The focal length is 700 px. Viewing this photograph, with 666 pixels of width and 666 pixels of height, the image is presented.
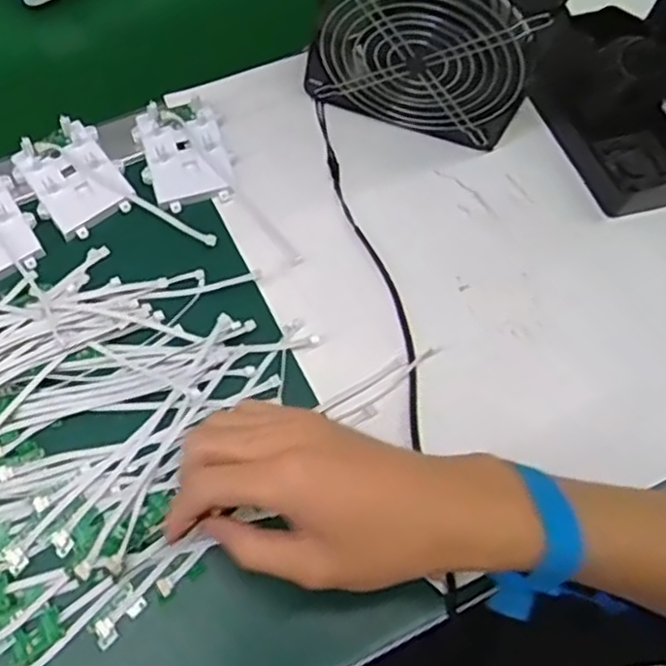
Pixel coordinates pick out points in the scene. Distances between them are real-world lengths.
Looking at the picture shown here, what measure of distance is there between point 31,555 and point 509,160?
0.417 m

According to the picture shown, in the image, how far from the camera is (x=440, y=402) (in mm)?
492

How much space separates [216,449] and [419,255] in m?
0.218

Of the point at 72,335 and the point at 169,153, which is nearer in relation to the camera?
the point at 72,335

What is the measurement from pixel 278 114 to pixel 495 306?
209mm

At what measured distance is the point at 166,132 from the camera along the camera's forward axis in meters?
0.498

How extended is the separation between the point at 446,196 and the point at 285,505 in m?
0.280

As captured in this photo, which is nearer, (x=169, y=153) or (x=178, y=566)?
(x=178, y=566)

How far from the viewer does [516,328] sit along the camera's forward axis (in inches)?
19.39

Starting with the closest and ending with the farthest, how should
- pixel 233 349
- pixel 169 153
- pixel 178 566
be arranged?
1. pixel 178 566
2. pixel 233 349
3. pixel 169 153

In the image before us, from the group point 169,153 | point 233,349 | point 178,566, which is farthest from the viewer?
point 169,153

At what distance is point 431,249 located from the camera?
0.507m

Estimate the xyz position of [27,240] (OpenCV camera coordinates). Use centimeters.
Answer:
(-21.2, -6.2, 45.9)

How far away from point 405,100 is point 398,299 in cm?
14.8

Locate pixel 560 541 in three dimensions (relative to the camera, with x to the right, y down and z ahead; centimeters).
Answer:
(9.9, 9.1, 37.2)

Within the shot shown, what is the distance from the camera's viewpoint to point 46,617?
388 millimetres

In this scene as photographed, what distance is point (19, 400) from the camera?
0.418m

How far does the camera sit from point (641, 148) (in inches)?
21.06

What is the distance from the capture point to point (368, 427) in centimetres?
45.6

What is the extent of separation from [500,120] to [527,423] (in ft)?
0.669

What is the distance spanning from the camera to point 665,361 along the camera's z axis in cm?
50.5

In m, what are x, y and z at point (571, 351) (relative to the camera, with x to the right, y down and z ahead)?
(0.147, 0.007, 0.495)

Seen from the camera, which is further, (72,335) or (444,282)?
(444,282)
